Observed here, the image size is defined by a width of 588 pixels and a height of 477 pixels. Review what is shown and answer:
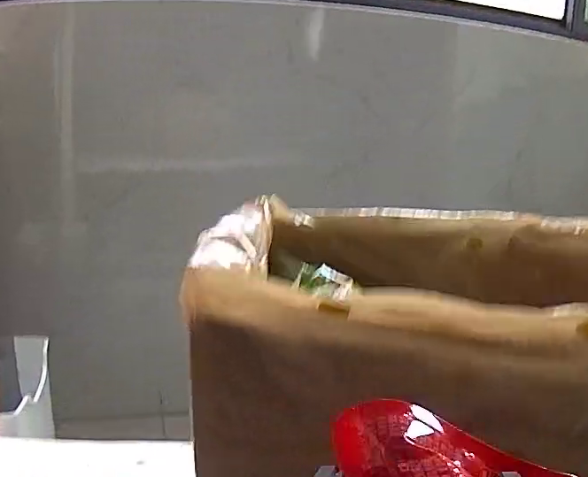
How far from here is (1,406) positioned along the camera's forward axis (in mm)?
1131

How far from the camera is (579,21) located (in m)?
1.727

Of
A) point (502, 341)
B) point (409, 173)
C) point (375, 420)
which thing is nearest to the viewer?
point (375, 420)

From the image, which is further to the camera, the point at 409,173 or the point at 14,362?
the point at 409,173

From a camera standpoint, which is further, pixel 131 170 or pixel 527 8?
pixel 527 8

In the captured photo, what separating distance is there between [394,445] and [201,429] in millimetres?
118

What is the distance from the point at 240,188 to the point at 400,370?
1.316 m

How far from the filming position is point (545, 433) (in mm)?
225

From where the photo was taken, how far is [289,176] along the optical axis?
154.1 centimetres

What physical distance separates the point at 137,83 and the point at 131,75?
23mm

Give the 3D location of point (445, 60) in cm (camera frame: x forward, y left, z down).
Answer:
(155.8, -35.6, -44.3)

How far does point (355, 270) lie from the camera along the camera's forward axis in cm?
41.5

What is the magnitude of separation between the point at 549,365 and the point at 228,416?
118 millimetres

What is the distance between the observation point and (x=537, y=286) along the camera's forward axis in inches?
16.01

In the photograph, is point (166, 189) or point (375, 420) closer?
point (375, 420)

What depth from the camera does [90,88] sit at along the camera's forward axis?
1395mm

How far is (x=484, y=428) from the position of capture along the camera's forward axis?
22.7 centimetres

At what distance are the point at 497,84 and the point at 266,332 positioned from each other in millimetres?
1527

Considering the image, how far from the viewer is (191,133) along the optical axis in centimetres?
146.7

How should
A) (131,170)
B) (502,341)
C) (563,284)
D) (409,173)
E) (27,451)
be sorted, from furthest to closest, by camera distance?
(409,173)
(131,170)
(27,451)
(563,284)
(502,341)

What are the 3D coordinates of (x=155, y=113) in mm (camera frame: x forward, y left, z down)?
(1438, 312, -279)

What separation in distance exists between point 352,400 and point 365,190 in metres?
1.381

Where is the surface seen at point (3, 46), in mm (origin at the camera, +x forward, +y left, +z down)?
(1332, 652, -435)
